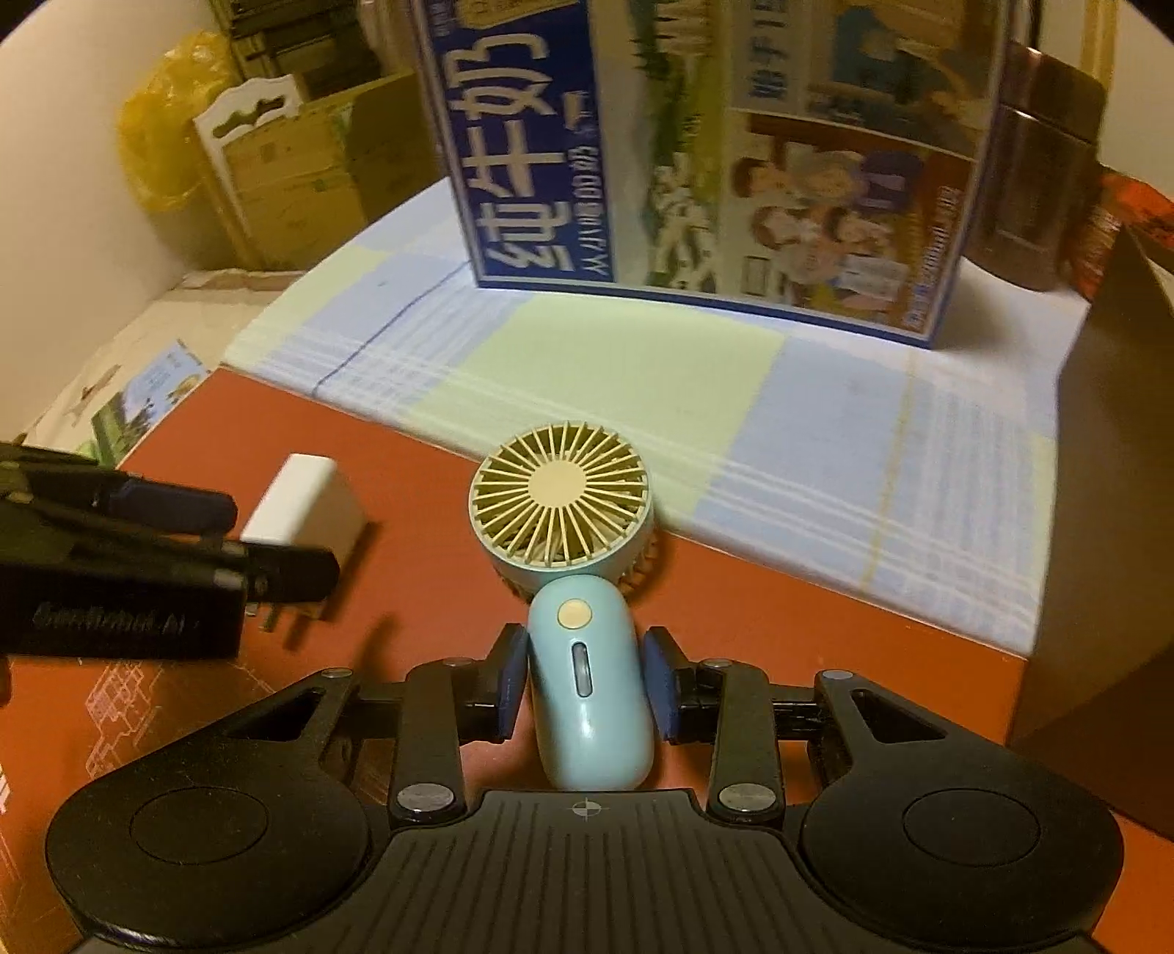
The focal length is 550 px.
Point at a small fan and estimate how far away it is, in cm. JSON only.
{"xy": [562, 514], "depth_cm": 14.9}
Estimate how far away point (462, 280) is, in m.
0.33
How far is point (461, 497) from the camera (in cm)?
22.6
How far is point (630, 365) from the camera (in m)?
0.26
